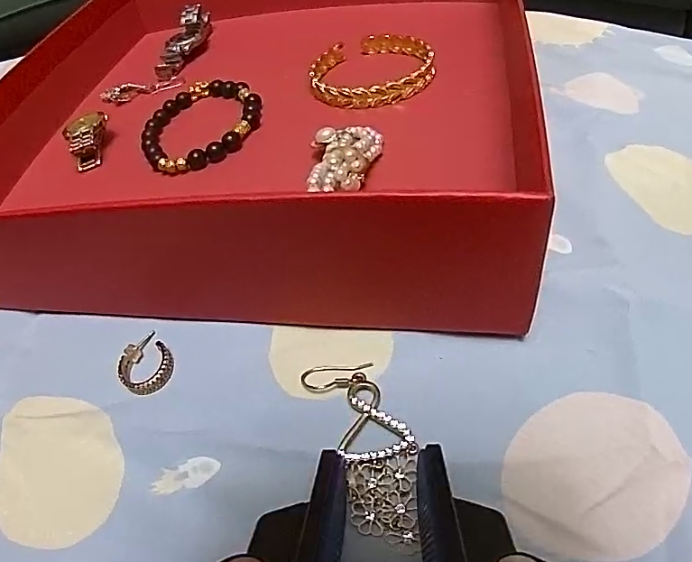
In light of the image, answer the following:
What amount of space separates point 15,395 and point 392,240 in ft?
0.442

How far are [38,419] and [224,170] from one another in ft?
0.385

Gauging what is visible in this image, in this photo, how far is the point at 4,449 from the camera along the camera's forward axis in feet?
0.481

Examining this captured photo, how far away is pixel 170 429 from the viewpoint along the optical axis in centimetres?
14.4

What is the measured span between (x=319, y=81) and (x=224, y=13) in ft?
0.457

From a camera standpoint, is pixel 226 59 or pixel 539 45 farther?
pixel 226 59

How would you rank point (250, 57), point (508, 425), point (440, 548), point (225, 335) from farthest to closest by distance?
1. point (250, 57)
2. point (225, 335)
3. point (508, 425)
4. point (440, 548)

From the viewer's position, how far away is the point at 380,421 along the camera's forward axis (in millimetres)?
135

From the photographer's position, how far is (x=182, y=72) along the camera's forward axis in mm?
284

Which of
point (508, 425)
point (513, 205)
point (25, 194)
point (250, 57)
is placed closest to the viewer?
point (513, 205)

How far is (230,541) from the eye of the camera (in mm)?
121

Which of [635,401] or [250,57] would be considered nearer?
[635,401]

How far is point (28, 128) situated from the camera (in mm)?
247

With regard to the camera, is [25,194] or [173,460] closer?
[173,460]

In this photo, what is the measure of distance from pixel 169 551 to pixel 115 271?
7.9 cm

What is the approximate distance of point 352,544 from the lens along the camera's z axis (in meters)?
0.117

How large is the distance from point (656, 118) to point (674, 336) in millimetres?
113

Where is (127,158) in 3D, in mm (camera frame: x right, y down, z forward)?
(-100, -57, 236)

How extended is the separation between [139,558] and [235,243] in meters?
0.083

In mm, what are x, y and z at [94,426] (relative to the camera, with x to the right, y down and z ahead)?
(-75, 41, 148)

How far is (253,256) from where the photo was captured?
136mm

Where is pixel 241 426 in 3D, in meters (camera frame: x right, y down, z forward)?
(-0.028, 0.038, 0.141)

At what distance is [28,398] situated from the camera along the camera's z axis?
0.158 meters
